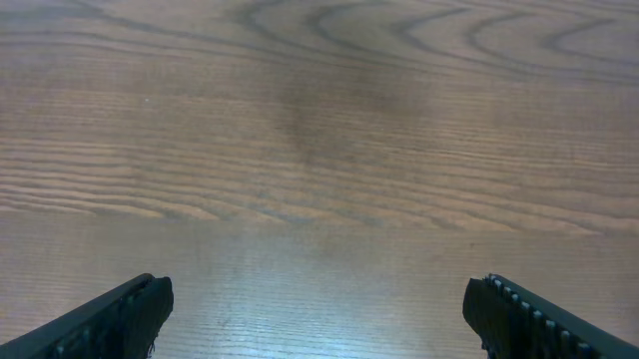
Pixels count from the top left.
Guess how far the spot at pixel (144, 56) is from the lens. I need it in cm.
I'd say 38.9cm.
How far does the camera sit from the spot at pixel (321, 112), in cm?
It's roughly 38.9cm from the lens.
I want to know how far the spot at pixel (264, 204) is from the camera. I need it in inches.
Depth: 14.5in.
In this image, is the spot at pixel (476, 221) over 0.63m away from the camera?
no
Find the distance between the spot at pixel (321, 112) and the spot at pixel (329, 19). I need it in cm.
12.4cm
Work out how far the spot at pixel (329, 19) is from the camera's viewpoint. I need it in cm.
Estimated at 40.9cm.
